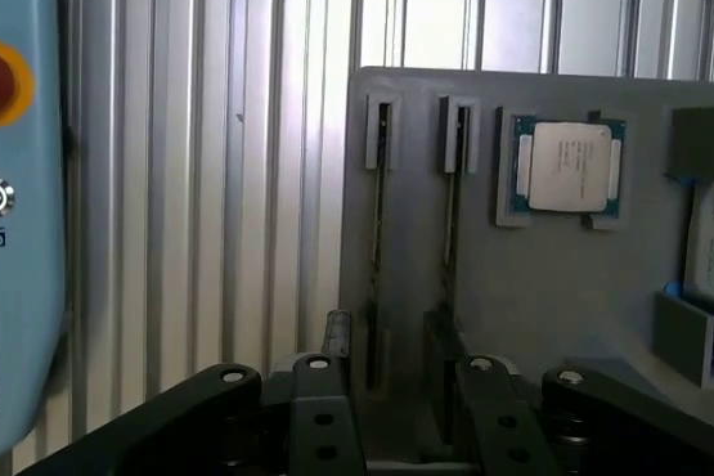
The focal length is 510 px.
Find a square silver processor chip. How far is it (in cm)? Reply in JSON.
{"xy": [570, 166], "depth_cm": 24.0}
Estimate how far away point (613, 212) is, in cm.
24.4
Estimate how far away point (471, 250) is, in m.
0.256
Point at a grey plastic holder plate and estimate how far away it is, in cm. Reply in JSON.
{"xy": [552, 290], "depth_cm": 25.7}
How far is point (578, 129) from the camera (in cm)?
23.9
